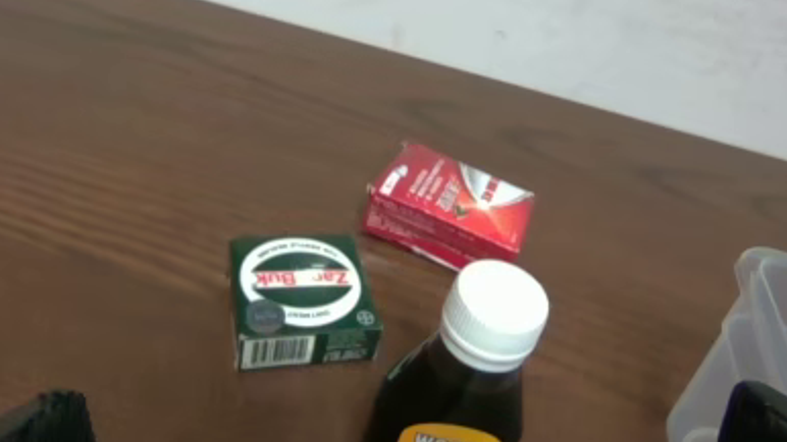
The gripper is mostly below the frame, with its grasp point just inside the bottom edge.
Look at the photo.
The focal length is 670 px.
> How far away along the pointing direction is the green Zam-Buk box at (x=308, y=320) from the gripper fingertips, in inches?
6.4 in.
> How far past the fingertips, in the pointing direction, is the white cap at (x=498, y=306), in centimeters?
8.9 cm.
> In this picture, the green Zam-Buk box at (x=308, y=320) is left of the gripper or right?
Left.
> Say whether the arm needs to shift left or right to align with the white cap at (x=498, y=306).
Right.
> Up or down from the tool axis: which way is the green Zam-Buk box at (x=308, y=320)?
Down.
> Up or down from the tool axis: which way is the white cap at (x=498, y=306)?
Down.
